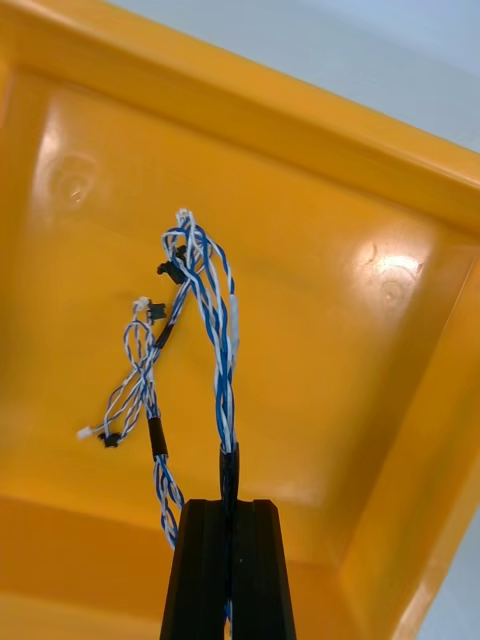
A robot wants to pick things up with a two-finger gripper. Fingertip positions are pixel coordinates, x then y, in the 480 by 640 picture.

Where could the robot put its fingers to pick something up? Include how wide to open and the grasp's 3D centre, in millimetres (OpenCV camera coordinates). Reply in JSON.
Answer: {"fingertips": [[122, 459], [197, 447]], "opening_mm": 51, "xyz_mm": [-48, 90, 266]}

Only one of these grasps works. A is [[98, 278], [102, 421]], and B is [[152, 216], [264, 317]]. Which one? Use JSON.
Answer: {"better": "B", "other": "misses"}

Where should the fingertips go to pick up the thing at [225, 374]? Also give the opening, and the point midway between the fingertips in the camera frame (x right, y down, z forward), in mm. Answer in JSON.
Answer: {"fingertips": [[123, 259], [263, 285]], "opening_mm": 85, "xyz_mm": [-22, -28, 237]}

